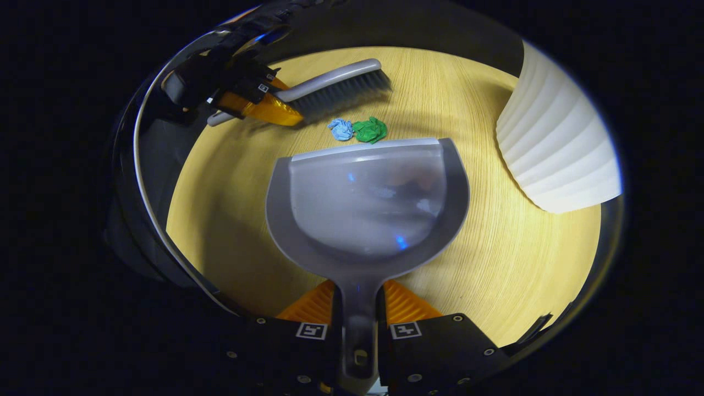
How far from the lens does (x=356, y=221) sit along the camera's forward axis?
19.7 cm

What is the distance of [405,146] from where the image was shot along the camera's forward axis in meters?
0.19

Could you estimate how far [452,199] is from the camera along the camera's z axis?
16.6cm

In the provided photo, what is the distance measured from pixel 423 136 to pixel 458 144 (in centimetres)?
5.0

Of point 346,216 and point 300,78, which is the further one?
point 300,78

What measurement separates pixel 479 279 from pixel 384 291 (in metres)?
0.14

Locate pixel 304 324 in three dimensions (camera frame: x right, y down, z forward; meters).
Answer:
(-0.026, 0.074, 0.071)

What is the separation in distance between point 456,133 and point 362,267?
0.23 meters

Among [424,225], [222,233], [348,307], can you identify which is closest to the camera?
[348,307]

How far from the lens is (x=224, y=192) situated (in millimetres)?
282

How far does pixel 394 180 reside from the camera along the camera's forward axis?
199 mm

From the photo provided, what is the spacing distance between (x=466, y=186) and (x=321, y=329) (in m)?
0.18

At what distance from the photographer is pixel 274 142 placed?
0.27 meters

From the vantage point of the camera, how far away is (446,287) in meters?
0.16

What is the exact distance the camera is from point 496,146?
179 mm

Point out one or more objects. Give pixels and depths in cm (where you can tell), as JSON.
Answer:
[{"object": "broom", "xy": [335, 88]}, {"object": "blue wad", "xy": [341, 129]}, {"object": "dustpan", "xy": [367, 203], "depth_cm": 20.1}, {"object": "bin", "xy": [555, 148]}, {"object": "green wad", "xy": [369, 130]}]

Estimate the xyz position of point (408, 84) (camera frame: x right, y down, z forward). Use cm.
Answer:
(9.6, -23.5, 23.4)

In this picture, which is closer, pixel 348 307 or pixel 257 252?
pixel 348 307
